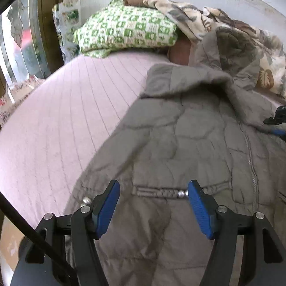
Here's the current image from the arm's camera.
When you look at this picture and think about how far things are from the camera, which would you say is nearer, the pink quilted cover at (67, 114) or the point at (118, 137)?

The point at (118, 137) is the nearer one.

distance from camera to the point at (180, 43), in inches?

Around 18.9 in.

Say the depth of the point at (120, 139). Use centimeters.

I'd say 21.3 cm.

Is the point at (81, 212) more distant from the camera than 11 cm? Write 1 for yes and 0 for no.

0

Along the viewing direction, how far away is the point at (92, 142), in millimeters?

Looks like 243 mm.

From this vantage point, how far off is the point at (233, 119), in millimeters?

Roughly 260 mm.

